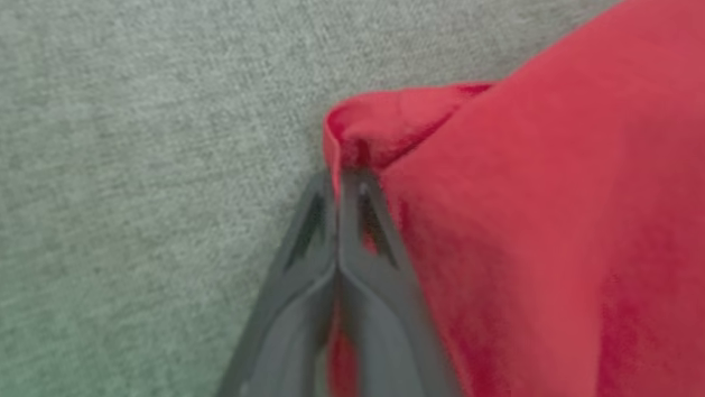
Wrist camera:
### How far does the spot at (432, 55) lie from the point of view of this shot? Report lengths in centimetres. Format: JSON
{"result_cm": 11.1}

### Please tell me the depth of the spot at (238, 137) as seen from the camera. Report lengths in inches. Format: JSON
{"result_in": 3.8}

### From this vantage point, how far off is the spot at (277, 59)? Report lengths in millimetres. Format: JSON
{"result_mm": 101}

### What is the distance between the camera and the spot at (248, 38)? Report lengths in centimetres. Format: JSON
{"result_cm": 10.0}

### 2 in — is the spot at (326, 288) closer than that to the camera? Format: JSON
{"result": false}

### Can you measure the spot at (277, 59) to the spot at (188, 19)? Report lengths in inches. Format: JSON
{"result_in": 0.7}

